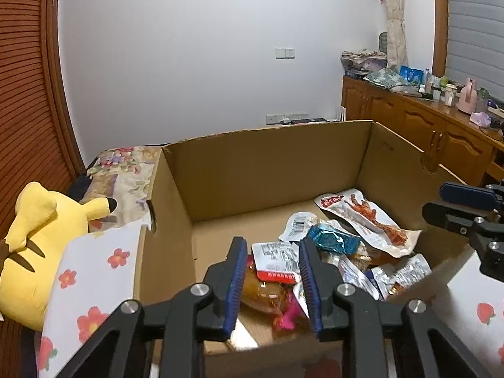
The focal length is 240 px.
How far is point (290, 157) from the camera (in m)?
0.320
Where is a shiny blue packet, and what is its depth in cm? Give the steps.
Location: (326, 237)
Opposite edges: (308, 231), (357, 249)
Size in pixels = √((357 − 308)² + (249 − 231)²) = 52 px
Actual size ≈ 6.1 cm
Distance = focal length × actual size / size in pixels = 240 × 6.1 / 52 = 28.2 cm
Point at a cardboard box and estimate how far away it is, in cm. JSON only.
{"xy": [217, 189], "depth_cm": 30.9}
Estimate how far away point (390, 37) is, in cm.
155.2
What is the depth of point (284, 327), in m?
0.180
